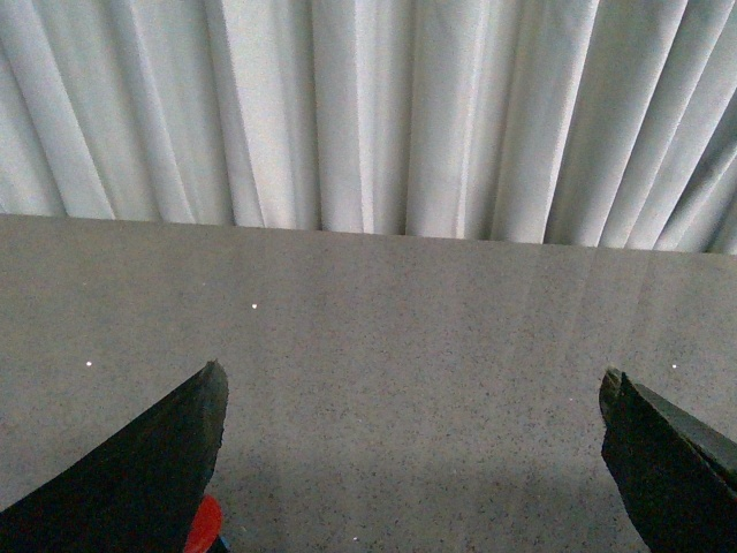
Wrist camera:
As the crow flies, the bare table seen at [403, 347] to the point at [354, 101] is 32.3 cm.
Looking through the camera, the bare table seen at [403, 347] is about 48.3 cm away.
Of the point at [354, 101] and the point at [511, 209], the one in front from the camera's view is the point at [354, 101].
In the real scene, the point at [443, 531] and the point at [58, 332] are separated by 44.8 cm, point to point.
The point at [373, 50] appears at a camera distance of 57.9 cm.
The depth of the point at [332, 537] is 30.9 cm.
